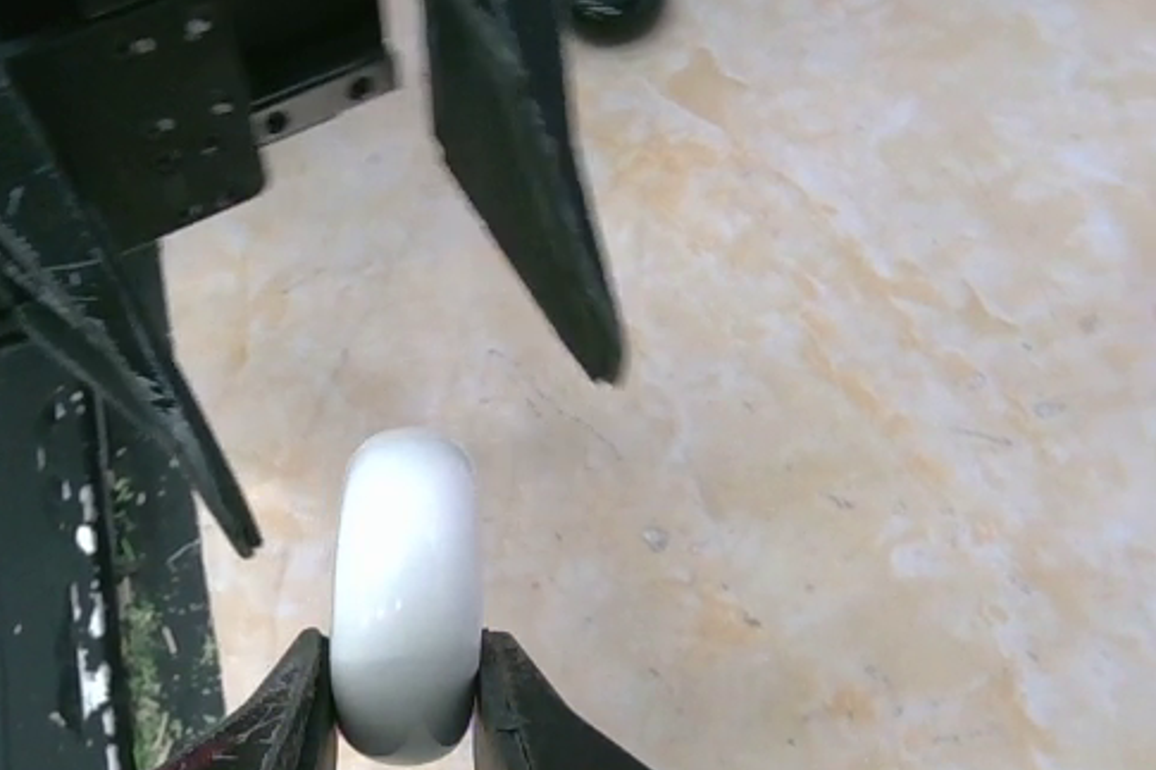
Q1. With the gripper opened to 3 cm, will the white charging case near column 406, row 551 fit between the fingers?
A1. Yep.

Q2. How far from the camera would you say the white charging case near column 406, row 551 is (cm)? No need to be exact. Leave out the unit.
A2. 12

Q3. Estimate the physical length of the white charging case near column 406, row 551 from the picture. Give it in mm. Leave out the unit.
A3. 46

